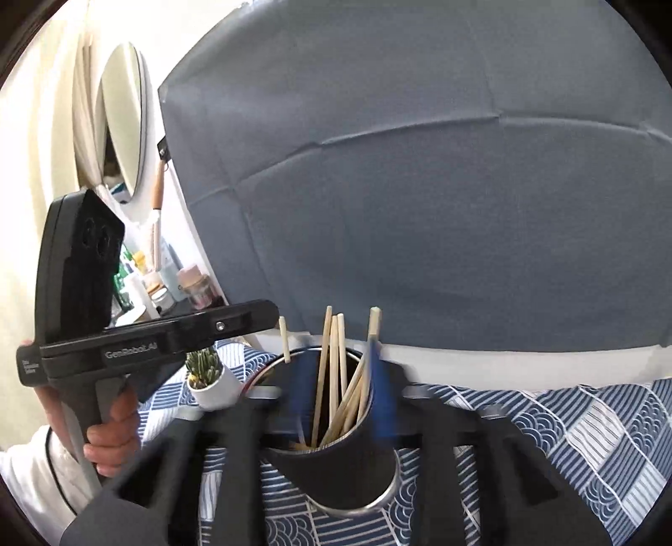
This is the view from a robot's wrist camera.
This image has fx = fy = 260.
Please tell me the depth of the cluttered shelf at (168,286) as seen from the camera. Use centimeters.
63.7
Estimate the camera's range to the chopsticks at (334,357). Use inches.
7.6
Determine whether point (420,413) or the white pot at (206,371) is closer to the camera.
point (420,413)
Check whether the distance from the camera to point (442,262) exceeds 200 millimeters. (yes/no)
Yes
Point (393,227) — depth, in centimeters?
30.3
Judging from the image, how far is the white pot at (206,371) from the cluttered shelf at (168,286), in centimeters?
44.7
